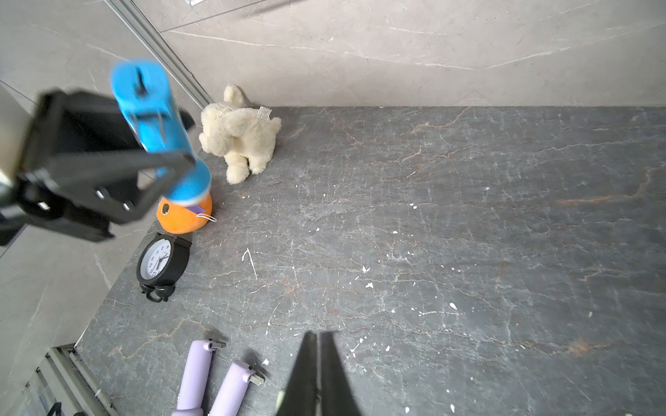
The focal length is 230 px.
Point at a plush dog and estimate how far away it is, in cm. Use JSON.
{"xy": [238, 137], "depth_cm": 50.7}
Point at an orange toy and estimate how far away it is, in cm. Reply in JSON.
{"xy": [182, 218], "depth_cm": 47.8}
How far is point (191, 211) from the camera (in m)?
0.48
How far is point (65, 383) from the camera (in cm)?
48.4
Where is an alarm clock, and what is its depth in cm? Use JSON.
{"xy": [160, 260], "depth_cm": 50.7}
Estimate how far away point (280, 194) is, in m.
0.50
